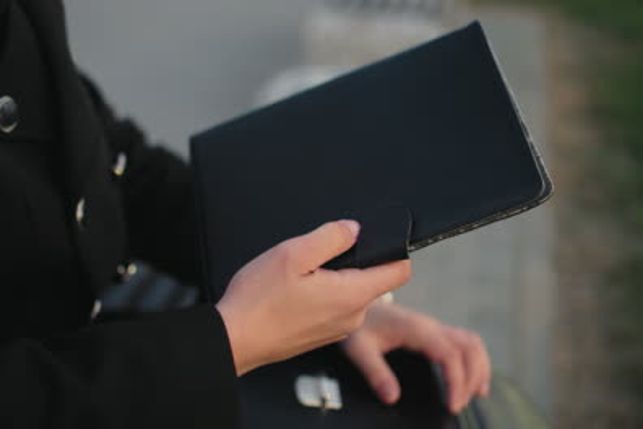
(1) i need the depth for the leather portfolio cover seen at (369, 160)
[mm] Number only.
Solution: 815
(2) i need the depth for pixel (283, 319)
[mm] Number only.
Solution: 761
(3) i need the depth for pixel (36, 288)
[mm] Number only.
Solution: 836
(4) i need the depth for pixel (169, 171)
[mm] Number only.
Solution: 1026
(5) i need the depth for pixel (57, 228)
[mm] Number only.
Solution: 833
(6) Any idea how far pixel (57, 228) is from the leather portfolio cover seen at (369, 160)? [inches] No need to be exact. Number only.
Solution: 9
